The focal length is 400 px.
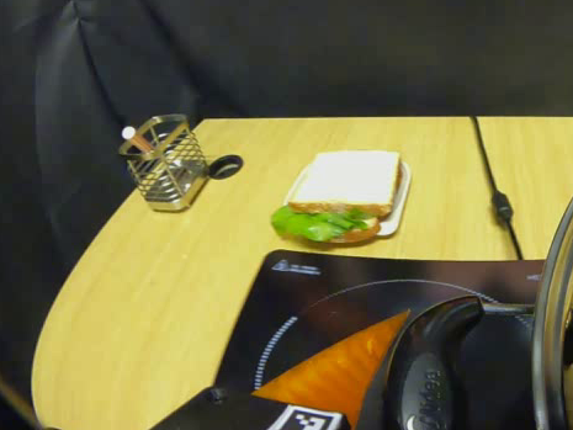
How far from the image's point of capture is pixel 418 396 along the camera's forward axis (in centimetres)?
9.8

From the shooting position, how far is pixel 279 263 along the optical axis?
14.00 inches

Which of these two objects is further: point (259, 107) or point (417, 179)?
point (259, 107)

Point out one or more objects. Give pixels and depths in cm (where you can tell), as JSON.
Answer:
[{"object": "wire holder", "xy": [163, 159]}, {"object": "black induction cooktop", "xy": [314, 288], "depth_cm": 31.7}, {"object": "black cable", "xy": [498, 196]}, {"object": "plate", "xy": [404, 194], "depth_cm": 42.1}]

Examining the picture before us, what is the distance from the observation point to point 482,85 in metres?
0.479

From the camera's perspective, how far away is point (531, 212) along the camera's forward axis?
0.352 m

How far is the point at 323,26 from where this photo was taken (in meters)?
0.509

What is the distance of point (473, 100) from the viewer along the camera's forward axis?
19.86 inches

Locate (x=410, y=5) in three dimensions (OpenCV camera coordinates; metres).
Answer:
(0.141, -0.309, 0.430)

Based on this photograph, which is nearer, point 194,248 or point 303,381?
point 303,381

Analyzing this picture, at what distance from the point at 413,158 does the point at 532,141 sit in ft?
0.548

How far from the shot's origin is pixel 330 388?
0.335 feet

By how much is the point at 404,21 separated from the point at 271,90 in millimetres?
268

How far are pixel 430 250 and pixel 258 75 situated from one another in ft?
1.451

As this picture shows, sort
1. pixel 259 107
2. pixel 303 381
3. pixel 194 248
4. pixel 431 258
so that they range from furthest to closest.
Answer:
pixel 259 107
pixel 194 248
pixel 431 258
pixel 303 381

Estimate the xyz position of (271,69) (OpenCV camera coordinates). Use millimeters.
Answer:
(-38, -256, 608)

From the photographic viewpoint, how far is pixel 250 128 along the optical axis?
64.2 centimetres

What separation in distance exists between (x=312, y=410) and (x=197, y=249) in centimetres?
37.0
